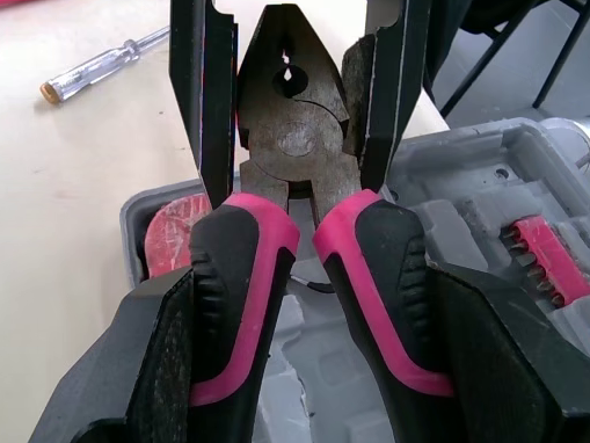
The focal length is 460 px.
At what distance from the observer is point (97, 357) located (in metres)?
0.063

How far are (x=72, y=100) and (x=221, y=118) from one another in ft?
0.677

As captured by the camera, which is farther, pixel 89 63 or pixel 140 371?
pixel 89 63

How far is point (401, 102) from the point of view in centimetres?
11.3

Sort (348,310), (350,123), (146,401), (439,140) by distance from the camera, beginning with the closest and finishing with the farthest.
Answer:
(146,401)
(348,310)
(350,123)
(439,140)

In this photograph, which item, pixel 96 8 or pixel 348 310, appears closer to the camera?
pixel 348 310

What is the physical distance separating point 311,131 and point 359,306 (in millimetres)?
47

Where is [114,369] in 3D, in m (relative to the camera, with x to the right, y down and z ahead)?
(-0.025, 0.020, 0.061)

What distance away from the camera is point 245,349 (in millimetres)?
79

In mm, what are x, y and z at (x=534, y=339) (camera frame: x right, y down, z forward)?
(33, 16, 65)

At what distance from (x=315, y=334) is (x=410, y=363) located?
12.4 cm

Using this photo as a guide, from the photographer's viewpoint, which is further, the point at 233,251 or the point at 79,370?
the point at 233,251

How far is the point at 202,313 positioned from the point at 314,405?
0.396 feet

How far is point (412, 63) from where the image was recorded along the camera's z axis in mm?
113

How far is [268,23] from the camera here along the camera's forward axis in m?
0.121

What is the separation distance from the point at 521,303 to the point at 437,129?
0.221 metres

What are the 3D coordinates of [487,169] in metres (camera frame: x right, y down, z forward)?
(0.107, -0.029, 0.261)

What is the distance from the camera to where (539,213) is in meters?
0.238

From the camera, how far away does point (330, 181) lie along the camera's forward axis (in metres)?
0.106

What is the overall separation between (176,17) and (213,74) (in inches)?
0.63

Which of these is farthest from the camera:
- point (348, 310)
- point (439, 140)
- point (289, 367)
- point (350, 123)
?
point (439, 140)

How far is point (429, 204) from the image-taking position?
0.236 metres

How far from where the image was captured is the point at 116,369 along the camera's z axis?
2.38 inches
